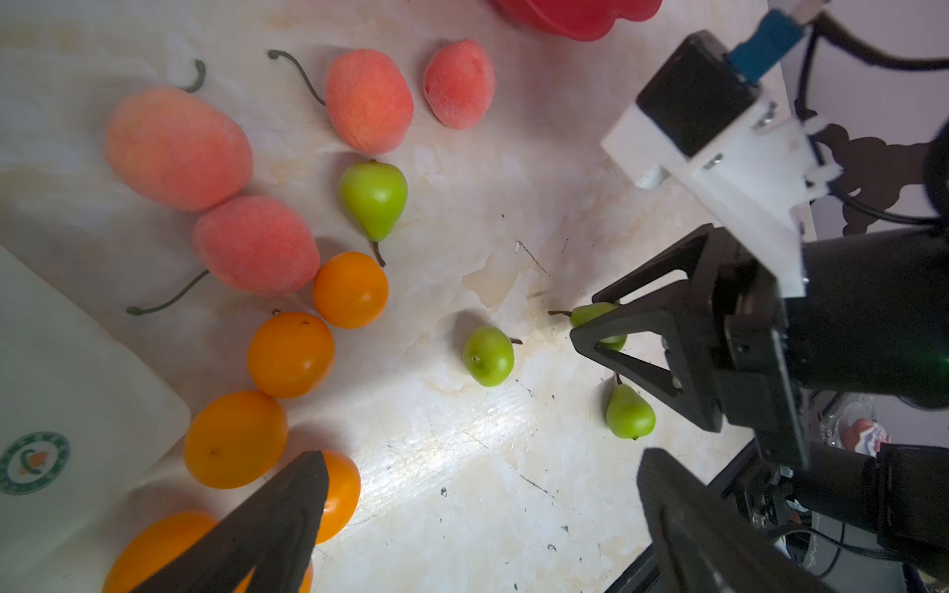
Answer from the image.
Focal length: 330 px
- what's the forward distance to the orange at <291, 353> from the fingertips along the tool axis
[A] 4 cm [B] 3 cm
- [A]
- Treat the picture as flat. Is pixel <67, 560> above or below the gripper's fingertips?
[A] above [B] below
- [B]
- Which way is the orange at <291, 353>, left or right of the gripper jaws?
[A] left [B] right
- [A]
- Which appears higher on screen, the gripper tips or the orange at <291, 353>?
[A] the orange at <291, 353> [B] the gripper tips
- [A]
